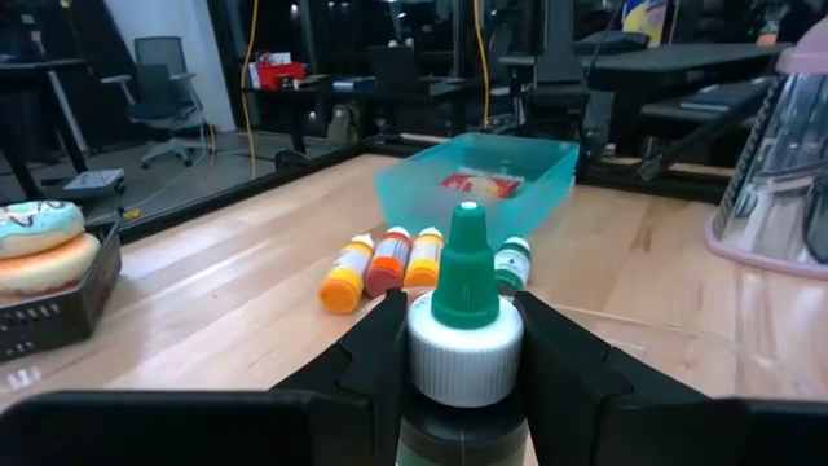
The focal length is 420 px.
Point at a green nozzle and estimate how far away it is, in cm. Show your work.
Pixel: (463, 303)
Edge pixels: (465, 202), (465, 328)
Span in the image = 328 - 202 = 126 px
Actual span ≈ 2.7 cm
Distance = focal length * actual span / span in the image = 420 * 2.7 / 126 = 9.0 cm
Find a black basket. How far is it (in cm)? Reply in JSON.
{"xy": [47, 322], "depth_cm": 32.7}
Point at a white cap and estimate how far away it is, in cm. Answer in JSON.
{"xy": [515, 240], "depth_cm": 42.1}
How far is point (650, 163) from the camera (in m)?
0.593
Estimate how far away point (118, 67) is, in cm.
382.3
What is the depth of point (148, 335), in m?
0.354
